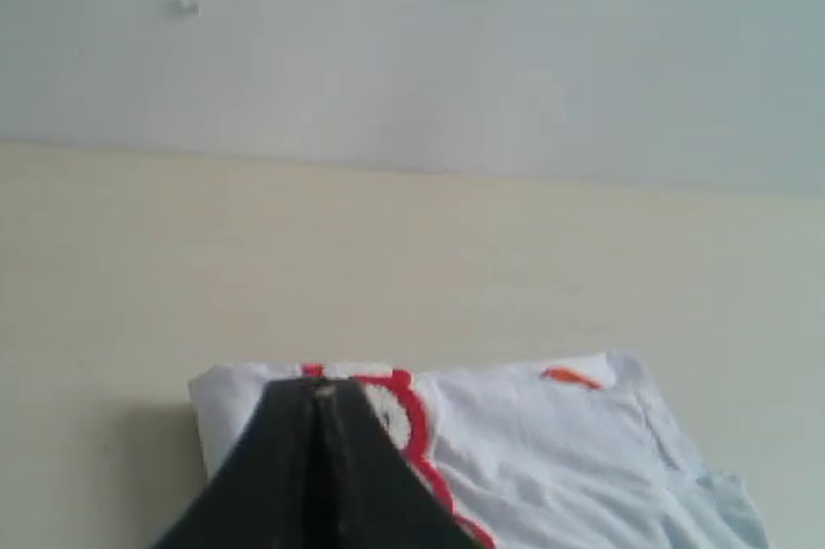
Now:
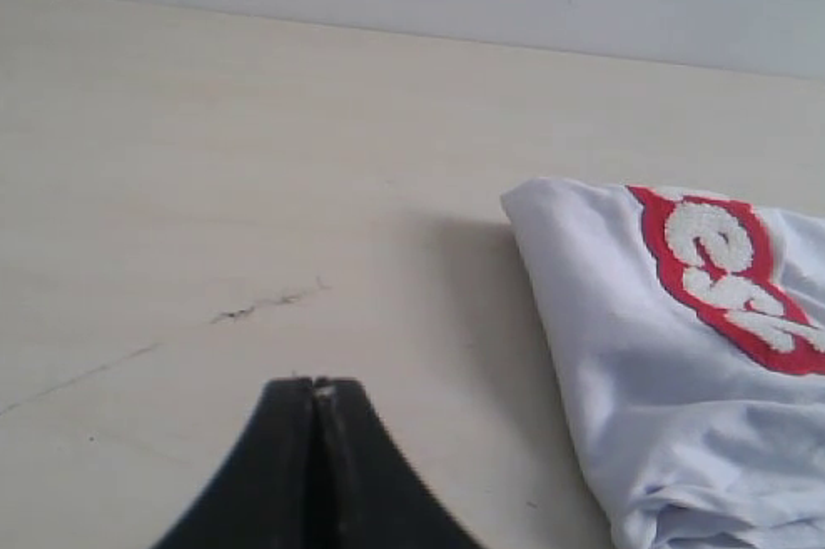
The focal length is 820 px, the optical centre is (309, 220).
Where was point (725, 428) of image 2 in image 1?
out of view
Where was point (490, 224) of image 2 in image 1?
[179, 409]
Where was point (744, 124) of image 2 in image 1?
[422, 247]
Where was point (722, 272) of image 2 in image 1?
hidden
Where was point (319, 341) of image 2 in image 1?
out of view
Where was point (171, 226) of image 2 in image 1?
out of view
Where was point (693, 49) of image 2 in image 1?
[383, 165]
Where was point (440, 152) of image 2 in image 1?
[134, 318]
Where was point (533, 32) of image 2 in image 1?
[237, 154]
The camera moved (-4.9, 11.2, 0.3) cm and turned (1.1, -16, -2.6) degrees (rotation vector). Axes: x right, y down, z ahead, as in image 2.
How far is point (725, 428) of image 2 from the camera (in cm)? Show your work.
Same point in image 1: out of view, so can't triangulate
Estimated depth ~ 31.5 cm
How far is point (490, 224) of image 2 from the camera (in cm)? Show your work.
Same point in image 1: (179, 409)
Lens distortion: small
Without the rotation = (179, 409) rotated by (-1.1, 16, 2.6) degrees = (401, 424)
Parallax in y = 424 - 224 = 200 px
Pixels from centre = 424 - 220 = 204 px
Depth = (focal length * move down - pixels from centre * move ahead) / parallax = (820 * 11.2 - 204 * 0.3) / 200 = (9184 - 61.2) / 200 = 9122.8 / 200 = 45.6 cm
